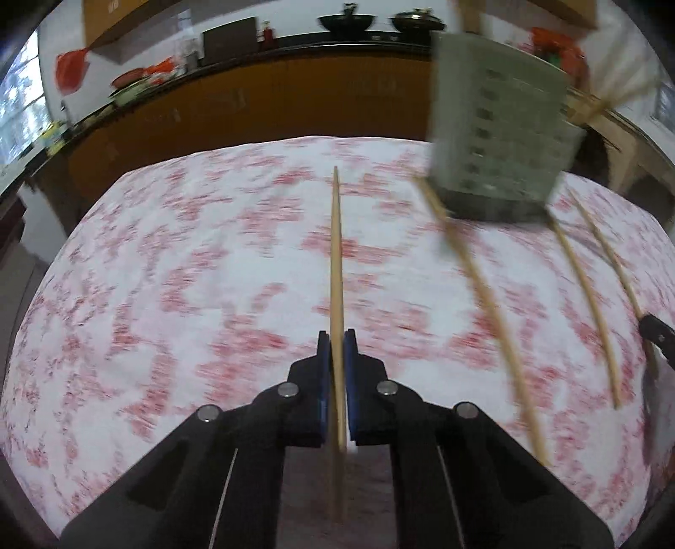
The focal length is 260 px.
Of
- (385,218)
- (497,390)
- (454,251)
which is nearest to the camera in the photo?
(497,390)

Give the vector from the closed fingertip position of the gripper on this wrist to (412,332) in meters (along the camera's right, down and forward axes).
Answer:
(0.041, -0.004, 0.003)

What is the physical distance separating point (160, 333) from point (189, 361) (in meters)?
0.03

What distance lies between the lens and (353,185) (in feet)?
0.73

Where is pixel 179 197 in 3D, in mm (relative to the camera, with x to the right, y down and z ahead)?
(-172, -86, 236)

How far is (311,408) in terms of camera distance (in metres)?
0.07

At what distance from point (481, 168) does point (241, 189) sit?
0.21 m

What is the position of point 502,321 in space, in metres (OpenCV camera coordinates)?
(0.098, 0.027, 0.130)

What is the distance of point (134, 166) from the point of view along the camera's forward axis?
3.785 feet

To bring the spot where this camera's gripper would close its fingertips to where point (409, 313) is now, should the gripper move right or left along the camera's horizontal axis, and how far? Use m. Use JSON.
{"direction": "right", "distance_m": 0.041}

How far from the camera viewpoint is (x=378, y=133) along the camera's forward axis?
47.43 inches

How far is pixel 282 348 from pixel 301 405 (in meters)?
0.06

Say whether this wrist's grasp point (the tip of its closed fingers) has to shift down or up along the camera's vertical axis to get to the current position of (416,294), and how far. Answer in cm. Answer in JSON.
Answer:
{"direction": "up", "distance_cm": 2.4}

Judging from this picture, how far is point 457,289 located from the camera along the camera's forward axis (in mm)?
149

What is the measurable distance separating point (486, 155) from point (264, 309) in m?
0.18

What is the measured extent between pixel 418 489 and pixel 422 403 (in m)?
0.03

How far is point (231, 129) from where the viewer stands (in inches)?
46.62

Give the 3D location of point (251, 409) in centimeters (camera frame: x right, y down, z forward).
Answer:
(-2.6, 4.0, 6.8)

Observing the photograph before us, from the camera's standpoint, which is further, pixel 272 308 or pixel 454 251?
pixel 454 251

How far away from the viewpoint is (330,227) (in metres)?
0.19

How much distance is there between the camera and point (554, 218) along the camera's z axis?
0.645 feet

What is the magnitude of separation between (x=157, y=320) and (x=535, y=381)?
0.776ft

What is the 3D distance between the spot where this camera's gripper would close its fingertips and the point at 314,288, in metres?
0.04

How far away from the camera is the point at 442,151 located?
171 millimetres

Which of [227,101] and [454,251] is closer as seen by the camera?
[454,251]

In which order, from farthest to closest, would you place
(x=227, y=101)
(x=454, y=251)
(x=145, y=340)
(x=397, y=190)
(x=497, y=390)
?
1. (x=227, y=101)
2. (x=397, y=190)
3. (x=454, y=251)
4. (x=145, y=340)
5. (x=497, y=390)

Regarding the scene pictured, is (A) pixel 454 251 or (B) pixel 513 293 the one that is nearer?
(B) pixel 513 293
